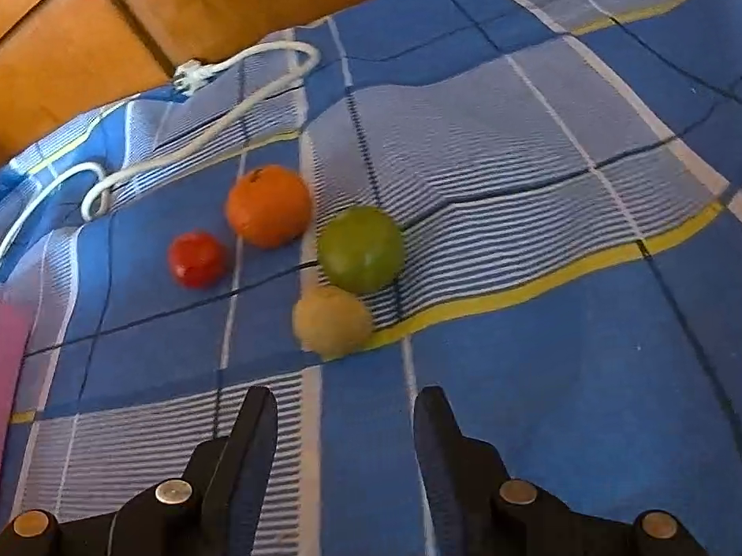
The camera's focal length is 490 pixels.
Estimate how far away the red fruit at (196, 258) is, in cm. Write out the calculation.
Physical size ≈ 2.8 cm
Endpoints: (188, 232), (206, 286)
Apparent size = √((206 - 188)² + (286 - 232)²) = 57 px
Depth = focal length × physical size / apparent size = 490 × 2.8 / 57 = 24.1 cm
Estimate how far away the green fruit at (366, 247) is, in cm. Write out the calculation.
Physical size ≈ 3.1 cm
Endpoints: (324, 272), (397, 229)
Apparent size = √((397 - 324)² + (272 - 229)²) = 85 px
Depth = focal length × physical size / apparent size = 490 × 3.1 / 85 = 17.9 cm
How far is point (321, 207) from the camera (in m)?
0.234
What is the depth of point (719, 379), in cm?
10.5
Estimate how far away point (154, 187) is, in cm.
30.1
